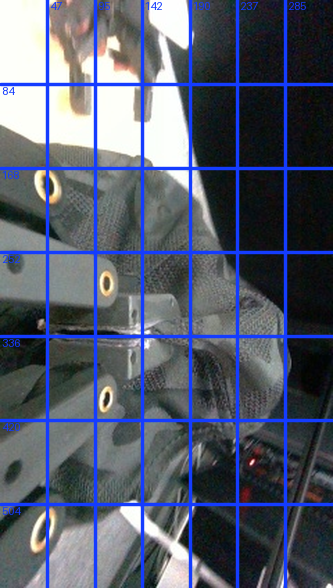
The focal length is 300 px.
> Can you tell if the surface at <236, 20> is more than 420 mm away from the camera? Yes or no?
Yes
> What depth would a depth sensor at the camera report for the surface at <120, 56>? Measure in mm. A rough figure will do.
356 mm
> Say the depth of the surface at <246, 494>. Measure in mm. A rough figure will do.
1617 mm
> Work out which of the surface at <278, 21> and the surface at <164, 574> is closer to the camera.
The surface at <278, 21>
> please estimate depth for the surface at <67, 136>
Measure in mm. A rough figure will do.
411 mm
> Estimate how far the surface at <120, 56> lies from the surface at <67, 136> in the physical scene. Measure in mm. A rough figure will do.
119 mm
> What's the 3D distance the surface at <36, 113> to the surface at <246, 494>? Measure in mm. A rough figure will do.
1901 mm
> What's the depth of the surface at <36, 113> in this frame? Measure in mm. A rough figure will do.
375 mm
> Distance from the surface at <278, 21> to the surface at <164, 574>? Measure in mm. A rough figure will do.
2088 mm
